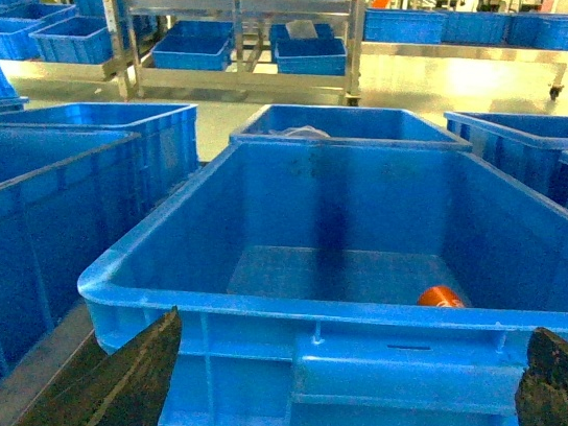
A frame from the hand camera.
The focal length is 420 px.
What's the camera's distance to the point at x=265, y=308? 179 mm
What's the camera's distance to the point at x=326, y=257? 588 mm
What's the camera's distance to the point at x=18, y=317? 369 mm
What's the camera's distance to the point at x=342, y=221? 599 mm
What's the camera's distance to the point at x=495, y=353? 177 mm
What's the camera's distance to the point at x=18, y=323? 369 mm
